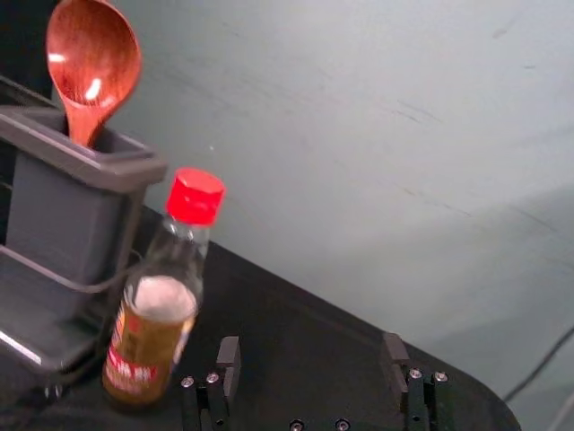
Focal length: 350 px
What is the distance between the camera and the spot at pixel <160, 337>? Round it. approx. 22 cm
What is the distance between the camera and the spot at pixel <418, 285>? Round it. approx. 74 cm
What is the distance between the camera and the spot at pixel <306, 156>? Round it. approx. 74 cm
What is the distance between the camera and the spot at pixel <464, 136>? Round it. approx. 65 cm
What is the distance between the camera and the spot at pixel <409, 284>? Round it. approx. 75 cm
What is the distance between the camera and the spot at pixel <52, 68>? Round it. approx. 22 cm
